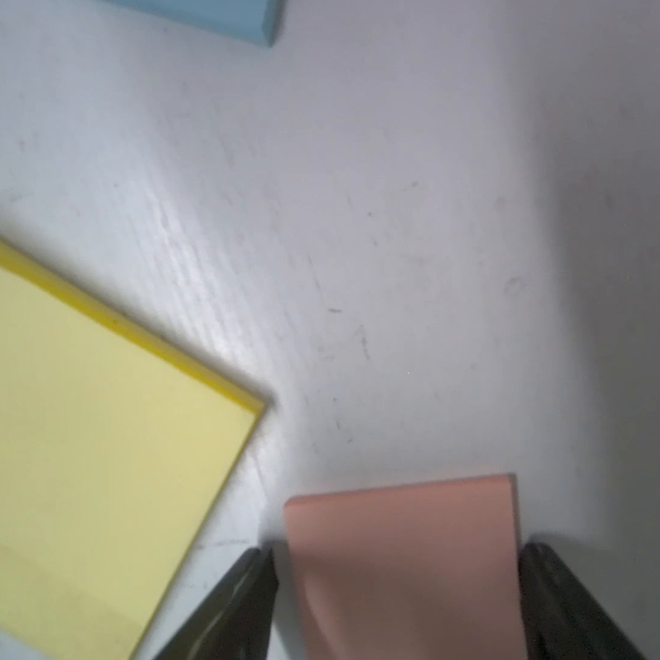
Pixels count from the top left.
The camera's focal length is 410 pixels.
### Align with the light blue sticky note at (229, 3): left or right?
left

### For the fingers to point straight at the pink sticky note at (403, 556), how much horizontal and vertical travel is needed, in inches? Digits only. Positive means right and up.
(0.1, 0.7)

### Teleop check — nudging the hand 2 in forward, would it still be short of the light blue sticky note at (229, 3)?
No.

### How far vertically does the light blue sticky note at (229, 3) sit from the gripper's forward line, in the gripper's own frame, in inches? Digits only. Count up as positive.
4.1

